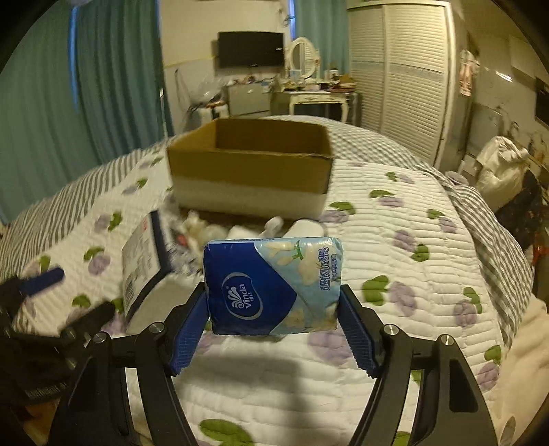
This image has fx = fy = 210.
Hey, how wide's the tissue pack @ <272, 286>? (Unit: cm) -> 7 centimeters
